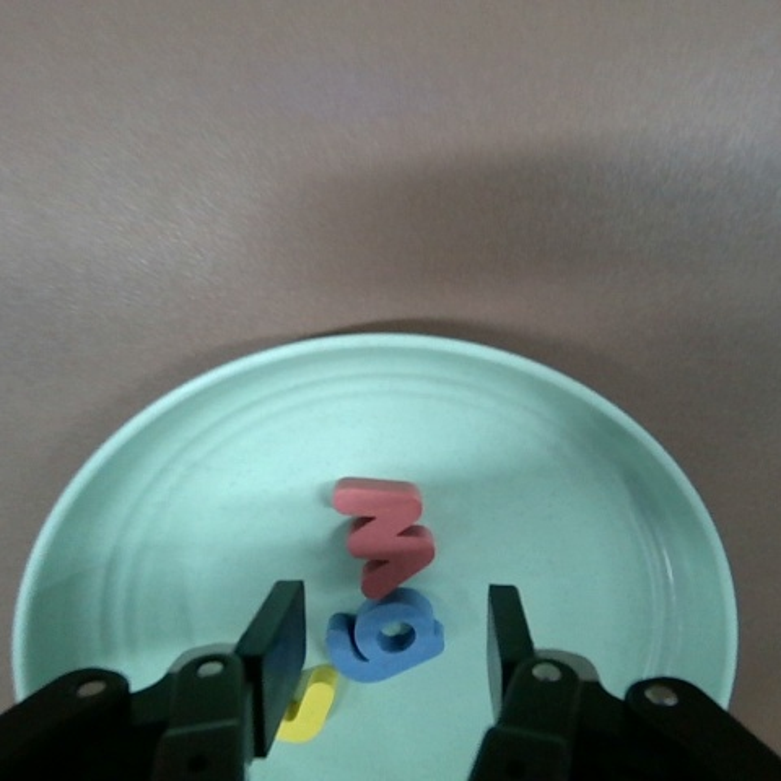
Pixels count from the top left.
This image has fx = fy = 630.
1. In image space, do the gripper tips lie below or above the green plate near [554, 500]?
below
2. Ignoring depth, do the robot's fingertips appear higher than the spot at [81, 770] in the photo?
yes
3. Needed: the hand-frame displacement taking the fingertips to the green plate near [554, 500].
right: 1.8 inches; up: 1.2 inches; forward: 1.0 inches
